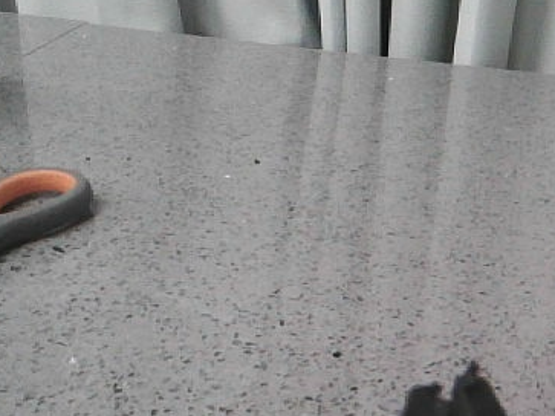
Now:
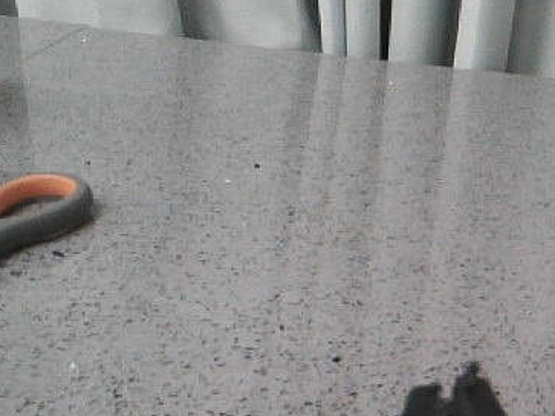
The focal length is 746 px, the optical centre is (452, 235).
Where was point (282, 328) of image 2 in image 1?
[282, 323]
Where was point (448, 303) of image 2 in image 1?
[449, 299]
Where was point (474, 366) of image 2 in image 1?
[474, 365]
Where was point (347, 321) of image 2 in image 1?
[348, 317]
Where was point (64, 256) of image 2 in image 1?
[65, 251]
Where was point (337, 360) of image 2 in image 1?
[337, 355]
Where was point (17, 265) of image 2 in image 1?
[16, 260]
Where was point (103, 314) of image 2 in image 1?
[102, 309]
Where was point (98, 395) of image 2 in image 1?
[98, 389]
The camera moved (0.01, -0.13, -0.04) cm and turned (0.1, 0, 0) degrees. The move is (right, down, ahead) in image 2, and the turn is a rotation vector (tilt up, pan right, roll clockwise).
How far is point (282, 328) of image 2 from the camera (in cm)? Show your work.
Match in image 1: (282, 323)
Lens distortion: small
With the camera's turn undone = (282, 323) rotated by (-0.1, 0, 0) degrees = (282, 324)
Shift in y = 324 - 328 = -4 px, too small to triangulate
Depth ~ 27.1 cm
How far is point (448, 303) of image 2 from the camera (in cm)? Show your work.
Match in image 1: (449, 299)
Lens distortion: small
With the camera's turn undone = (449, 299) rotated by (-0.1, 0, 0) degrees = (449, 300)
Shift in y = 300 - 303 = -3 px, too small to triangulate
Depth ~ 30.0 cm
